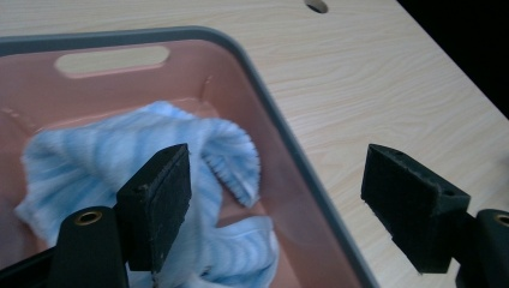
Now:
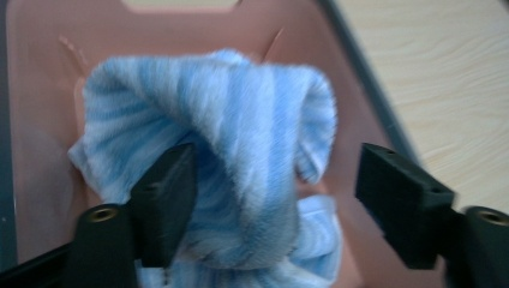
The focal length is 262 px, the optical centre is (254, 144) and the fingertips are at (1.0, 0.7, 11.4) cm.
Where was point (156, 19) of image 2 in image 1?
[94, 82]
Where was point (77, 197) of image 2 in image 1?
[26, 249]
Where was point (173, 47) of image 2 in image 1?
[114, 101]
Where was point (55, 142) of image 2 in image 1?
[3, 202]
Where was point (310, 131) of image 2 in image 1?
[237, 163]
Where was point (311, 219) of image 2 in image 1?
[242, 238]
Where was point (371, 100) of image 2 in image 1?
[280, 132]
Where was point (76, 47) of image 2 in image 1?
[20, 114]
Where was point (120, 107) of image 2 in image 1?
[59, 166]
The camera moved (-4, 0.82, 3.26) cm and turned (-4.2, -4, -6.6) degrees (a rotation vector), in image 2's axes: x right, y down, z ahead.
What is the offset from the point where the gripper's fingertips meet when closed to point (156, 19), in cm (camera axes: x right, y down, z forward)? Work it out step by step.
Same point in image 1: (94, 82)
Lens distortion: small
With the camera's turn undone = (94, 82) rotated by (4.2, 4, 6.6) degrees = (124, 47)
Disparity in x = 124 − 156 = -32 px
Pixels from centre = 124 − 254 = -130 px
Depth = (focal length × move right − pixels from centre × move ahead) ÷ disparity = (262 × (-4) − (-130) × 3.26) ÷ (-32) = (-1048 − (-423.8)) ÷ (-32) = -624.2 ÷ (-32) = 19.5 cm
Right of the camera = (x − centre x) × depth ÷ focal length = (156 − 254) × 19.5 ÷ 262 = -7.3 cm
Down from the camera = (y − centre y) × depth ÷ focal length = (19 − 144) × 19.5 ÷ 262 = -9.3 cm
From the fingertips = (right, down, depth) − fingertips = (-7.3, -9.3, 19.5) − (1.0, 0.7, 11.4) = (-8.3, -10.0, 8.1) cm
Between the fingers? no
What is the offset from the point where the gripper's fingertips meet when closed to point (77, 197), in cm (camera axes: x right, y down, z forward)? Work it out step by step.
Same point in image 1: (26, 249)
Lens distortion: small
With the camera's turn undone = (26, 249) rotated by (4.2, 4, 6.6) degrees = (52, 199)
Disparity in x = 52 − 77 = -25 px
Pixels from centre = 52 − 254 = -202 px
Depth = (focal length × move right − pixels from centre × move ahead) ÷ disparity = (262 × (-4) − (-202) × 3.26) ÷ (-25) = (-1048 − (-658.52)) ÷ (-25) = -389.48 ÷ (-25) = 15.6 cm
Right of the camera ≈ -10.7 cm
Down from the camera ≈ 3.2 cm
From the fingertips = (right, down, depth) − fingertips = (-10.7, 3.2, 15.6) − (1.0, 0.7, 11.4) = (-11.7, 2.5, 4.2) cm
Between the fingers? no
